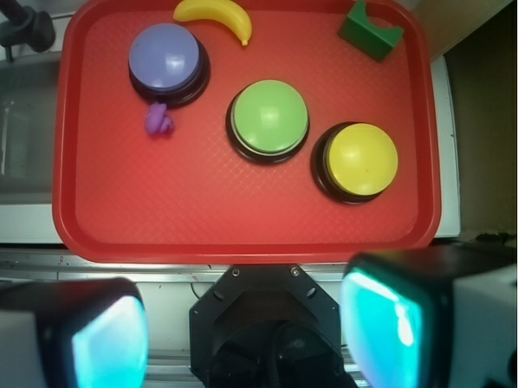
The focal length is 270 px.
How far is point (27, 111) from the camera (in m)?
0.280
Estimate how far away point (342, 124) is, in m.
0.279
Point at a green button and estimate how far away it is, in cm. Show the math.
Position in the image: (269, 116)
Opposite edges: (233, 116), (307, 116)
Apparent size = 307 - 233 = 74 px
Real size: about 7.2 cm
Distance = focal length * real size / apparent size = 270 * 7.2 / 74 = 26.3 cm
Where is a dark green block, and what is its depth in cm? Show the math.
Position in the image: (370, 32)
Opposite edges: (347, 15), (393, 48)
Apparent size = sqrt((393 - 347)^2 + (48 - 15)^2) = 57 px
Real size: about 6.0 cm
Distance = focal length * real size / apparent size = 270 * 6.0 / 57 = 28.4 cm
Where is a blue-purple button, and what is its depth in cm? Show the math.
Position in the image: (163, 56)
Opposite edges: (137, 35), (197, 95)
Apparent size = sqrt((197 - 137)^2 + (95 - 35)^2) = 85 px
Real size: about 8.3 cm
Distance = focal length * real size / apparent size = 270 * 8.3 / 85 = 26.4 cm
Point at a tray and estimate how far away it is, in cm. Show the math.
Position in the image: (201, 210)
Opposite edges: (56, 132), (435, 132)
Apparent size = 435 - 56 = 379 px
Real size: about 40.5 cm
Distance = focal length * real size / apparent size = 270 * 40.5 / 379 = 28.9 cm
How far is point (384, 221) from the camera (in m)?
0.287
